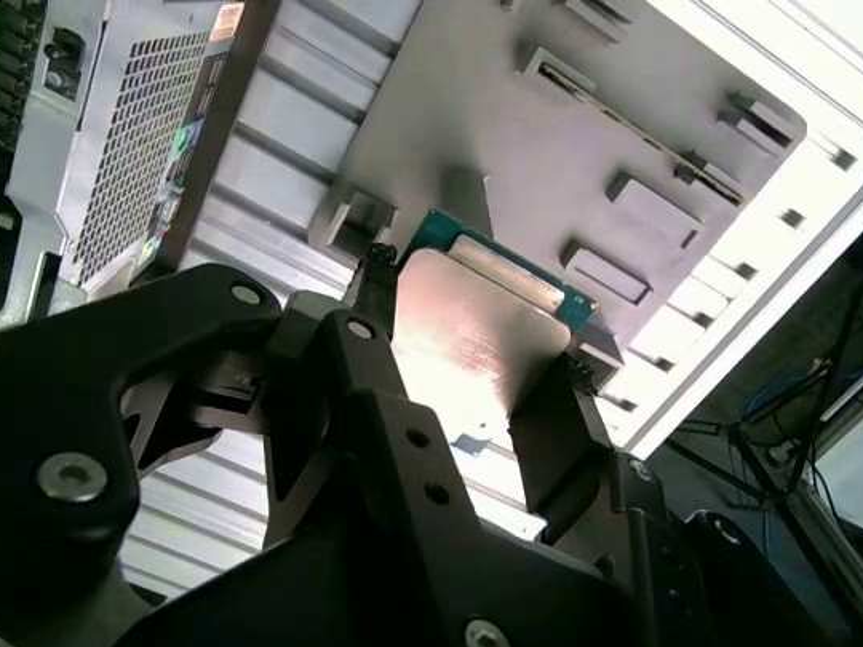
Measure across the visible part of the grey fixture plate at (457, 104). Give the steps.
Physical size: about 21.6 cm
Opposite edges: (387, 78), (713, 244)
Size in the image = sqrt((713 - 387)^2 + (244 - 78)^2) = 366 px
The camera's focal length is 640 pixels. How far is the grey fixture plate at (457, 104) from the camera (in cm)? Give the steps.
Distance = focal length * physical size / size in the image = 640 * 21.6 / 366 = 37.8 cm
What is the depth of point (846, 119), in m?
0.352
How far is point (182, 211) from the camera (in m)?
0.370
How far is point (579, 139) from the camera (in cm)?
35.6
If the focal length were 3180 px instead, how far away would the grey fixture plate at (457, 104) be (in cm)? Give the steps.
Distance = focal length * physical size / size in the image = 3180 * 21.6 / 366 = 187.7 cm
